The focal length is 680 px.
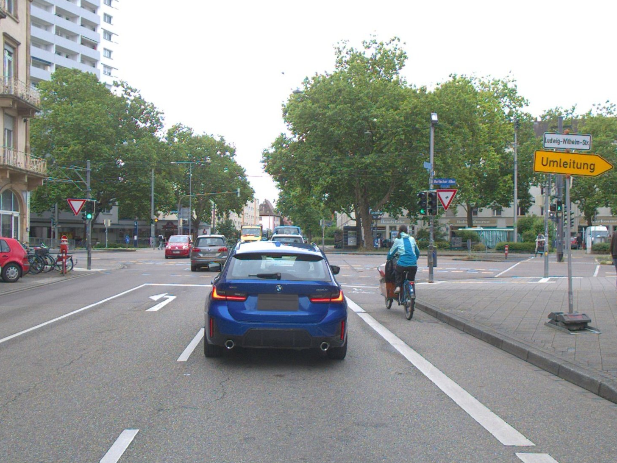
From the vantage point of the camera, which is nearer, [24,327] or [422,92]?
[24,327]

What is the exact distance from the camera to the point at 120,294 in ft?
62.2

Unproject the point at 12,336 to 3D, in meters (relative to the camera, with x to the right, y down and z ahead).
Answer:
(-4.76, 1.60, 10.92)

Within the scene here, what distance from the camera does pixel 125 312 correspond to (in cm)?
1417

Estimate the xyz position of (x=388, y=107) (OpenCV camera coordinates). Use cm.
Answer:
(777, -1147, 6656)

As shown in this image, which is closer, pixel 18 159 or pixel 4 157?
pixel 4 157

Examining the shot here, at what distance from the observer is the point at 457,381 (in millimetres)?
7469

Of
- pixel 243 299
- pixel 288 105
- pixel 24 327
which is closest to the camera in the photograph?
pixel 243 299

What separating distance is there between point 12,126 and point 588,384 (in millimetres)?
36481

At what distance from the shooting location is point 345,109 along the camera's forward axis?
2556 inches

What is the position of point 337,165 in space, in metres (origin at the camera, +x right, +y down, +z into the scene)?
(2.77, -6.08, 65.87)

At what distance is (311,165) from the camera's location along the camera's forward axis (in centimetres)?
6615

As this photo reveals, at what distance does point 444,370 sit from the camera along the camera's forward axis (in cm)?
814

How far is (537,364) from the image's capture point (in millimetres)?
8832

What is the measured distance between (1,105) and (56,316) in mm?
24997

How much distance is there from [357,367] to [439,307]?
6733mm

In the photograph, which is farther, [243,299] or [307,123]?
[307,123]

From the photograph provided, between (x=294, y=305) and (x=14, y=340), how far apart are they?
5.20 metres

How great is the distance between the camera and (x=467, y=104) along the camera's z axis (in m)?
66.2

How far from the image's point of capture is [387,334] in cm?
1120

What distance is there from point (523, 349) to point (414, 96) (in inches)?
2256

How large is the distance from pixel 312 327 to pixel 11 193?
34417 millimetres

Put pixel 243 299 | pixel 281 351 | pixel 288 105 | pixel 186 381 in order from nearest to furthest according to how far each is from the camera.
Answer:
pixel 186 381 < pixel 243 299 < pixel 281 351 < pixel 288 105
